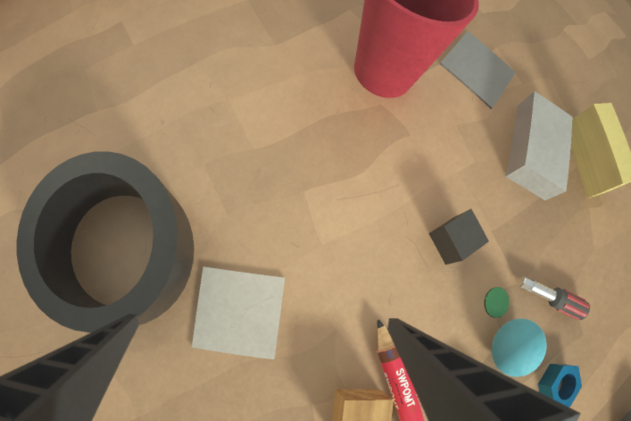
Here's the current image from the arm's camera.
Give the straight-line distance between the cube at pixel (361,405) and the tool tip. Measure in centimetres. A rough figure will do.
11 cm.
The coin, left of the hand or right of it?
Right.
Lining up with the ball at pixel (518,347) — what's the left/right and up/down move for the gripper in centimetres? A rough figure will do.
16 cm right, 6 cm down.
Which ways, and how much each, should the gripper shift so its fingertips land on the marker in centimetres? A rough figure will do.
8 cm right, 8 cm down, 7 cm forward.
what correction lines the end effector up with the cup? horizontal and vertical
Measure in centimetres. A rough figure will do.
8 cm right, 12 cm up.
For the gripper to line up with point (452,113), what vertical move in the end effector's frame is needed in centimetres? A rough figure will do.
9 cm up.
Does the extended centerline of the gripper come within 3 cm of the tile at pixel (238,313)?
No.
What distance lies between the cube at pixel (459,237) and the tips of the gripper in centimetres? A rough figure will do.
15 cm.
